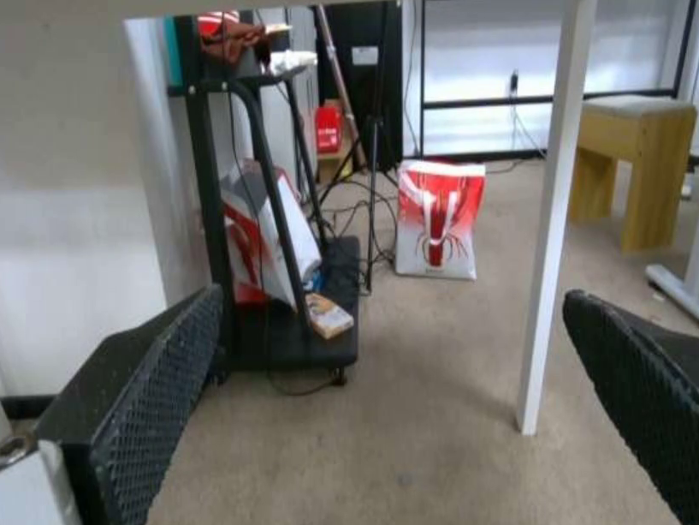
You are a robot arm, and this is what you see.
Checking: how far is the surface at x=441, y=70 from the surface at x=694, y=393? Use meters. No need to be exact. 2.85 meters
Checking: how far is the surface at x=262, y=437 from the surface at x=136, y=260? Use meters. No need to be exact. 0.40 meters
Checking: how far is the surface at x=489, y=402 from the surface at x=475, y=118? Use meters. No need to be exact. 2.09 meters
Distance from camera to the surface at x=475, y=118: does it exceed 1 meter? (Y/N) Y
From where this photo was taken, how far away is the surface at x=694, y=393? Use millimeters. 76 millimeters
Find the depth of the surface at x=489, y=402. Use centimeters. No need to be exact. 97 centimeters
